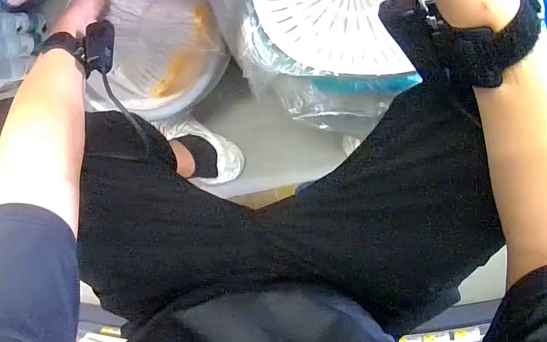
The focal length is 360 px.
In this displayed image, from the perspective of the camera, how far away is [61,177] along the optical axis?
266 millimetres

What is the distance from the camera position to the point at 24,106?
10.71 inches

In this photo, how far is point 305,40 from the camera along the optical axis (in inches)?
17.41

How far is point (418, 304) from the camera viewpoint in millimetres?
394

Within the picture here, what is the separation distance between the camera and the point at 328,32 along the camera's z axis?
17.75 inches

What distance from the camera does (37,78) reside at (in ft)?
0.970

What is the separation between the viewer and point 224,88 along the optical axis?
0.754 m
